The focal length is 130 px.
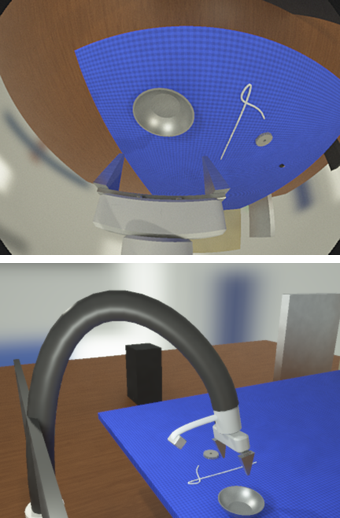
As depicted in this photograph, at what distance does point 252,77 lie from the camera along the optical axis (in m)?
0.17

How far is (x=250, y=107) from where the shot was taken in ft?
0.71

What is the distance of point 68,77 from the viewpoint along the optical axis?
3.020 ft

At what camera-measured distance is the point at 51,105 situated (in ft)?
4.12

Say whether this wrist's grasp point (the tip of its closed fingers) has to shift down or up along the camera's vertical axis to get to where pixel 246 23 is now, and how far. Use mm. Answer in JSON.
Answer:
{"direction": "up", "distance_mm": 686}

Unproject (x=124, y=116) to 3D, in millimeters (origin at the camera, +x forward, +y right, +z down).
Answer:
(284, -107, -26)

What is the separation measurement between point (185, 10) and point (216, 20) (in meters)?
0.20

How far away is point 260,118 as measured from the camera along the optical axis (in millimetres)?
231

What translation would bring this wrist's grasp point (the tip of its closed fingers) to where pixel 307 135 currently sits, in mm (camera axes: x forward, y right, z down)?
(81, 458, -9)

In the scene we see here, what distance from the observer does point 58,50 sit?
0.69 metres

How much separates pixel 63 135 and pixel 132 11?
2.35 metres

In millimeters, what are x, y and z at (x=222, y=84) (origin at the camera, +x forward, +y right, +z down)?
(196, 90, -75)

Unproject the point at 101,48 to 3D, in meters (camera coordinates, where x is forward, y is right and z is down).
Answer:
(0.170, -0.121, -0.139)

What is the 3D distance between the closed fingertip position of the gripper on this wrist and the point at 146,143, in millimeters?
208

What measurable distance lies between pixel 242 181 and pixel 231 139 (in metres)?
0.35

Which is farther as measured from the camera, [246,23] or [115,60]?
[246,23]

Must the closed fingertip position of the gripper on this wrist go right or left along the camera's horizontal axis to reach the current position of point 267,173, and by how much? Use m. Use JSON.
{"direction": "right", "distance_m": 0.445}

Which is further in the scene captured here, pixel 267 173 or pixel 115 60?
pixel 267 173

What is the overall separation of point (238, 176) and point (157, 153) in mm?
362

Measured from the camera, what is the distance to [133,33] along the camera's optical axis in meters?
0.15

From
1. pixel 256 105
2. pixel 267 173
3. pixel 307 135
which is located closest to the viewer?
pixel 256 105

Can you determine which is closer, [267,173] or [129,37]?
[129,37]

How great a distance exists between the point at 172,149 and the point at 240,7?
0.89 metres

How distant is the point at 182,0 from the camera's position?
46.7 cm

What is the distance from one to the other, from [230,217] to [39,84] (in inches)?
118.39

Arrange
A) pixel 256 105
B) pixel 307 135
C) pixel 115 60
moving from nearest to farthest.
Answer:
pixel 115 60, pixel 256 105, pixel 307 135

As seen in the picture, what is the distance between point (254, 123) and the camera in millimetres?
244
